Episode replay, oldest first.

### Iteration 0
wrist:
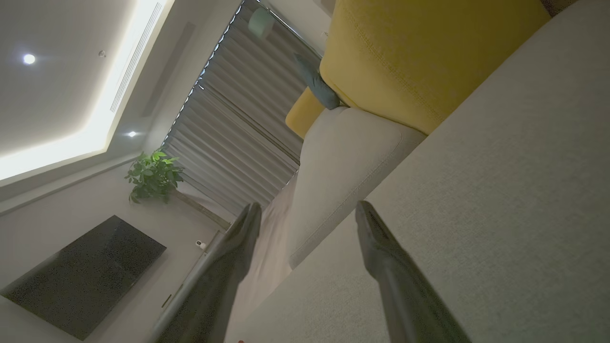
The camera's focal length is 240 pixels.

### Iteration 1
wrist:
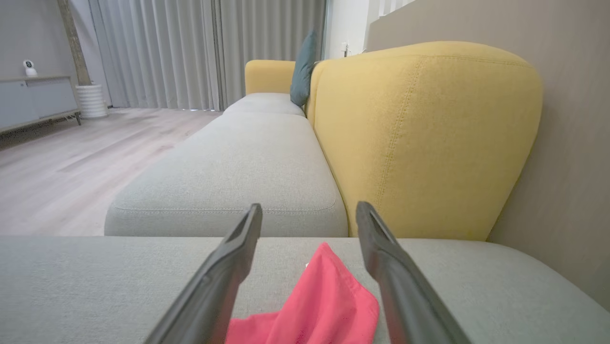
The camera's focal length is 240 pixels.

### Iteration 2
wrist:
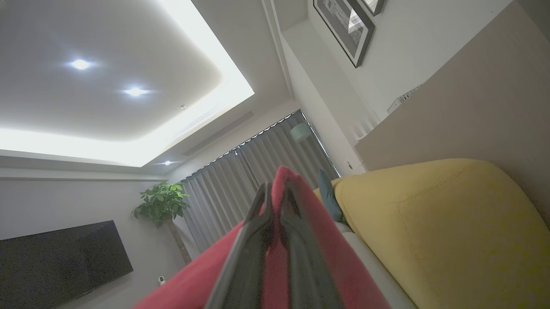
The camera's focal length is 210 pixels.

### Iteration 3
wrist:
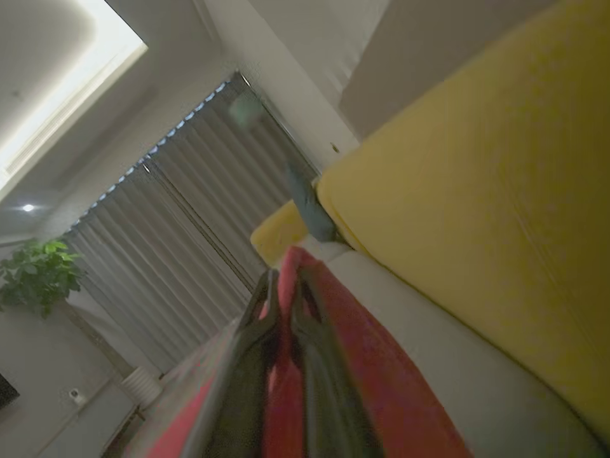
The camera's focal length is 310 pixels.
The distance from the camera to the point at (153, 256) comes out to 3.53 m.
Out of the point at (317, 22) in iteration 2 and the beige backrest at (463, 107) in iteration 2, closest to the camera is the beige backrest at (463, 107) in iteration 2.
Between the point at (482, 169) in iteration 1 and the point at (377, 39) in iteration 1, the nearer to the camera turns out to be the point at (482, 169) in iteration 1.
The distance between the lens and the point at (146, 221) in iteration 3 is 3.50 m.
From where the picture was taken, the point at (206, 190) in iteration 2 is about 4.14 m away.
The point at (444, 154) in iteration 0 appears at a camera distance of 0.33 m.
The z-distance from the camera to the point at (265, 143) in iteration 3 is 3.51 m.
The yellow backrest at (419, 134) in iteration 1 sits 0.40 m from the camera.
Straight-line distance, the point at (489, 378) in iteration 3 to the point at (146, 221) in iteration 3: 3.73 m.
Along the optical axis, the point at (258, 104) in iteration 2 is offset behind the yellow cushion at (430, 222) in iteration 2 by 3.08 m.
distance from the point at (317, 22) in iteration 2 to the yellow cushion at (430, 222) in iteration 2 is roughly 1.92 m
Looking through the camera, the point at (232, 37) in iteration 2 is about 2.05 m away.
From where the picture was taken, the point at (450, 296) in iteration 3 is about 0.56 m away.
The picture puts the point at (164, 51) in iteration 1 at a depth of 3.05 m.
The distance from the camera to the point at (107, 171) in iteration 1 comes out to 1.42 m.
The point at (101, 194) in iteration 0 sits 2.91 m from the camera.
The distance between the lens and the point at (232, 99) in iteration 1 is 3.39 m.
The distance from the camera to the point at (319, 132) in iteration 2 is 3.24 m.
